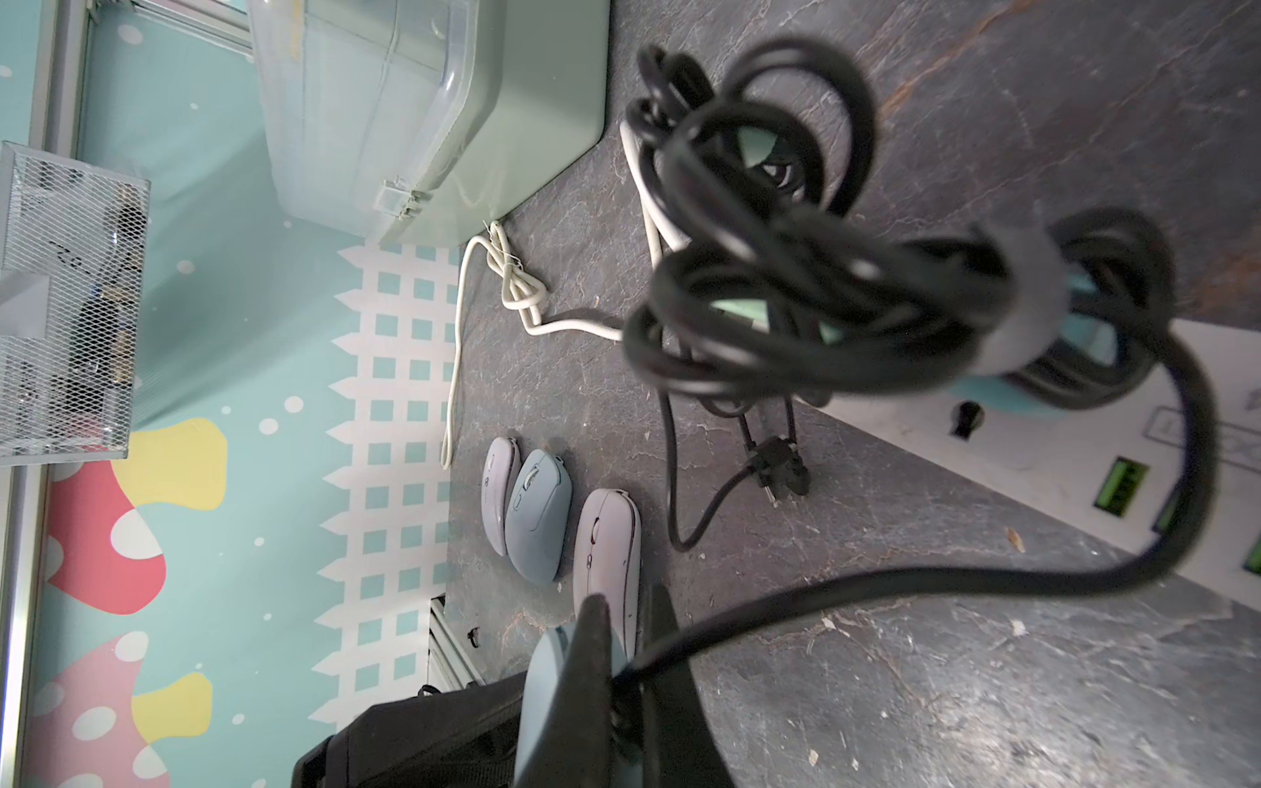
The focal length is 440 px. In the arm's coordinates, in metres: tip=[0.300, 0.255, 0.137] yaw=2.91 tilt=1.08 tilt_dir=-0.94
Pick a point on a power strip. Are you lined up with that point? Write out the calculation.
Power strip: pixel (1087, 466)
Where the gripper would land if lowered vertically: (894, 558)
Offset right in the picture ≈ 0.059 m
Offset up in the picture ≈ 0.033 m
Picture right, in the arm's axes = (cos(yaw), sin(yaw)) = (cos(2.91), sin(2.91)) = (-0.973, 0.230)
Picture up, in the arm's axes = (-sin(yaw), cos(yaw)) = (-0.230, -0.973)
Move = offset right · picture right + offset up · picture up = 0.059 · (-0.973, 0.230) + 0.033 · (-0.230, -0.973) = (-0.065, -0.019) m
New position = tip + move = (0.300, 0.255) + (-0.065, -0.019) = (0.235, 0.236) m
Distance to move = √((-0.065)² + (-0.019)²) = 0.068 m
Lined up (within 0.02 m)? 0.068 ≥ 0.02, so no
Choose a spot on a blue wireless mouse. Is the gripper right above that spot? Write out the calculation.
Blue wireless mouse: pixel (540, 499)
Where the gripper would land if lowered vertically: (894, 558)
Offset right in the picture ≈ -0.248 m
Offset up in the picture ≈ 0.001 m
Picture right, in the arm's axes = (cos(yaw), sin(yaw)) = (cos(2.91), sin(2.91)) = (-0.973, 0.230)
Picture up, in the arm's axes = (-sin(yaw), cos(yaw)) = (-0.230, -0.973)
Move = offset right · picture right + offset up · picture up = -0.248 · (-0.973, 0.230) + 0.001 · (-0.230, -0.973) = (0.241, -0.058) m
New position = tip + move = (0.300, 0.255) + (0.241, -0.058) = (0.541, 0.197) m
Distance to move = √(0.241² + (-0.058)²) = 0.248 m
Lined up (within 0.02 m)? 0.248 ≥ 0.02, so no
